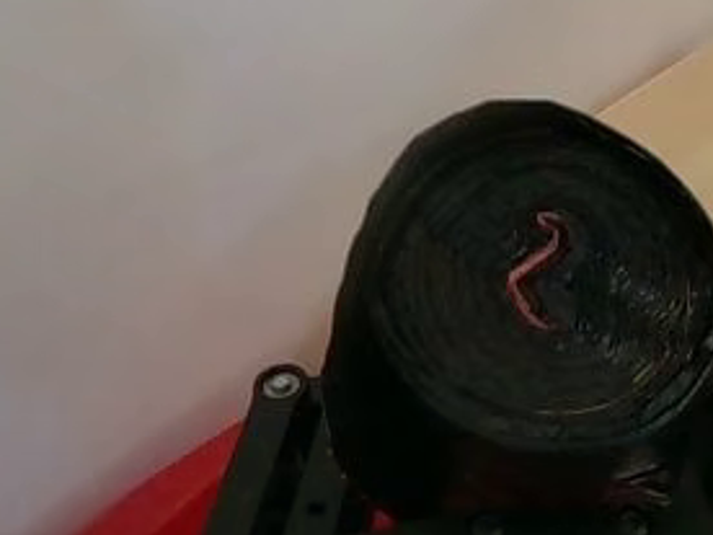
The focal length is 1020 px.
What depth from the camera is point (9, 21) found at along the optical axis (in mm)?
225

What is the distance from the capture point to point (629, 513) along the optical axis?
4.64 inches

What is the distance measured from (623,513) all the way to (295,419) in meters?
0.054

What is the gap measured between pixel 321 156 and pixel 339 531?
21.0 centimetres

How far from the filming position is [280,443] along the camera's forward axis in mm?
150

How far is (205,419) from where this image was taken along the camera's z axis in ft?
1.191

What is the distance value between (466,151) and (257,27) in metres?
0.171

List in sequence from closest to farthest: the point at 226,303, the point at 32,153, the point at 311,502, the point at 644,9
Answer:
the point at 311,502 → the point at 32,153 → the point at 226,303 → the point at 644,9

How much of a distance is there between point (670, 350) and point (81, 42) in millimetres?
173

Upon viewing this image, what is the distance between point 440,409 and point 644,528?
0.097 ft

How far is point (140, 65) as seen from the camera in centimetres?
25.9

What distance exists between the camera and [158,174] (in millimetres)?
284

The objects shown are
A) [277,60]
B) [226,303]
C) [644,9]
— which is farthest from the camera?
[644,9]

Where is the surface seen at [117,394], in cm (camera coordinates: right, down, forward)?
(-7.0, 3.7, 32.0)

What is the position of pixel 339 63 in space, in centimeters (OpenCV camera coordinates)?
(-0.5, -6.4, 31.8)

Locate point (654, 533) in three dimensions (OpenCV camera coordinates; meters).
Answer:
(0.034, 0.031, 0.116)

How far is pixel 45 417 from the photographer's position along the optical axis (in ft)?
0.988

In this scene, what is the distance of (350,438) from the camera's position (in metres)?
0.132

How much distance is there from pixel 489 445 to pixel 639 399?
1.7cm

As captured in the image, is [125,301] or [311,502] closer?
[311,502]

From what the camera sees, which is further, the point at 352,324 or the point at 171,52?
the point at 171,52

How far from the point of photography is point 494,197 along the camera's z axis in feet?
0.401

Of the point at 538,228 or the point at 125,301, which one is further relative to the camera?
the point at 125,301
